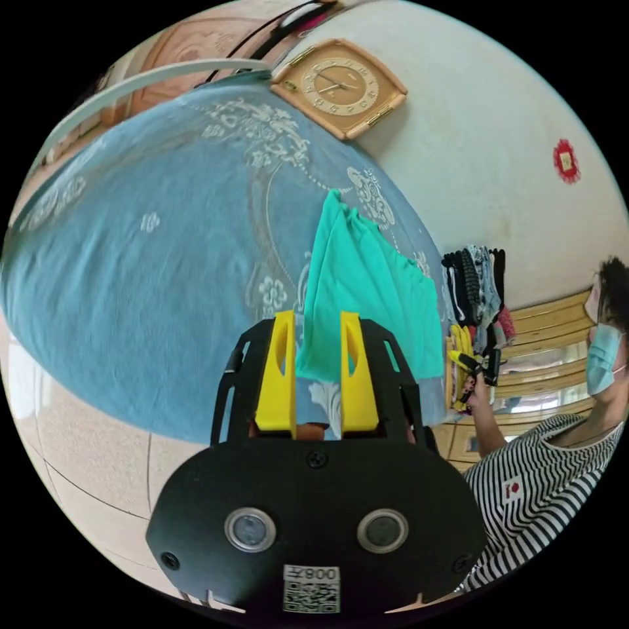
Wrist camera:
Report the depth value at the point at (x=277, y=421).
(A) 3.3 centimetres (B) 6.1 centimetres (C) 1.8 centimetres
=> B
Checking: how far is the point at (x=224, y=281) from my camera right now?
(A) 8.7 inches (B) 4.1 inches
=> A
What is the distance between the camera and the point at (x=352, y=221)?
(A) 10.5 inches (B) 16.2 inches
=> B
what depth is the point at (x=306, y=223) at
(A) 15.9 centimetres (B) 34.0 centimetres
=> B
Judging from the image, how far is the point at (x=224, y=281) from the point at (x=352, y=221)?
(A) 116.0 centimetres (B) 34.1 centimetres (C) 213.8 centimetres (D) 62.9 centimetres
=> B
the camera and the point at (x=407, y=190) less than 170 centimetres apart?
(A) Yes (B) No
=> A
